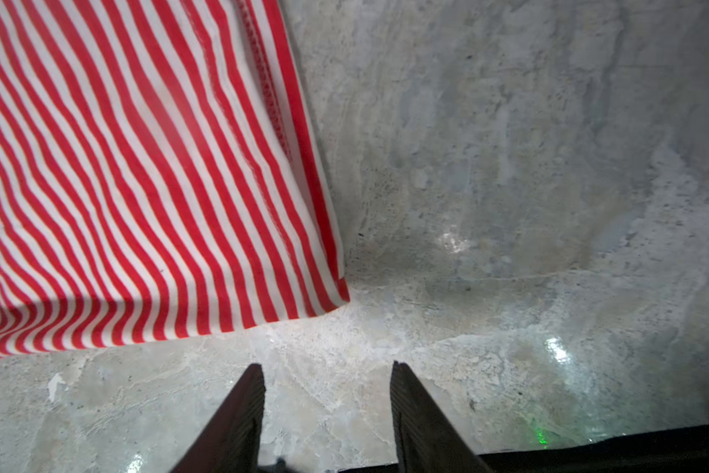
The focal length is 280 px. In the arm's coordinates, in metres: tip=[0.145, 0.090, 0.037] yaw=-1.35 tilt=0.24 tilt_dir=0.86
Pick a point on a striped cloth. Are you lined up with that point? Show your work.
Striped cloth: at (123, 208)
Spot straight below the gripper: (332, 315)
Offset right in the picture: about -0.092 m
Offset up in the picture: about 0.044 m
Picture right, in the arm's axes = (cos(yaw), sin(yaw)) = (cos(-1.35), sin(-1.35)) = (0.219, -0.976)
Picture up, in the arm's axes = (-sin(yaw), cos(yaw)) = (0.976, 0.219)
Move = offset right * picture right + offset up * picture up = -0.092 * (0.219, -0.976) + 0.044 * (0.976, 0.219) = (0.023, 0.099) m
Goal = tip + move = (0.145, 0.090) + (0.023, 0.099) = (0.168, 0.189) m
Distance to move = sqrt(0.023^2 + 0.099^2) = 0.102 m
Lined up (within 0.02 m)? 0.102 >= 0.02, so no
